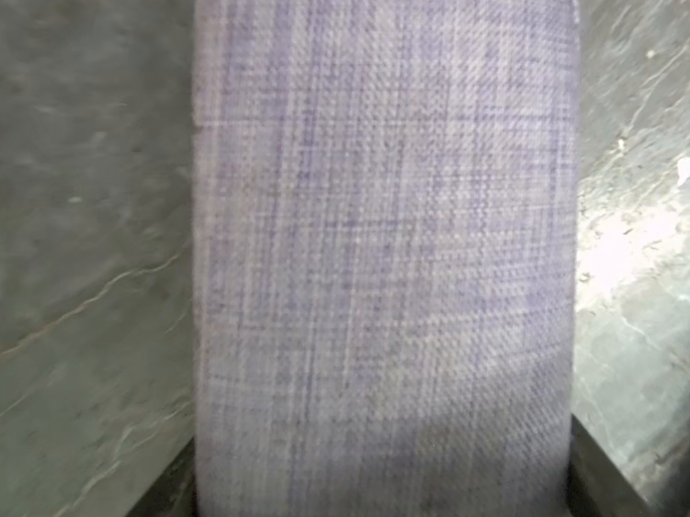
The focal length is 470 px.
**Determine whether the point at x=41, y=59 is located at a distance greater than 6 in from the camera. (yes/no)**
no

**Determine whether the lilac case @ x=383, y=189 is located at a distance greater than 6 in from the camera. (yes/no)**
no

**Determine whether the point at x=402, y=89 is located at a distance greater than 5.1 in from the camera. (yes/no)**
no

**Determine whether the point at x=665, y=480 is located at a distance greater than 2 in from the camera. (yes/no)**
yes

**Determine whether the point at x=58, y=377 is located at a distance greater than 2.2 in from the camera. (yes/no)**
yes

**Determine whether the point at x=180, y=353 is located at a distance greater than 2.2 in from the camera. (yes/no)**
yes

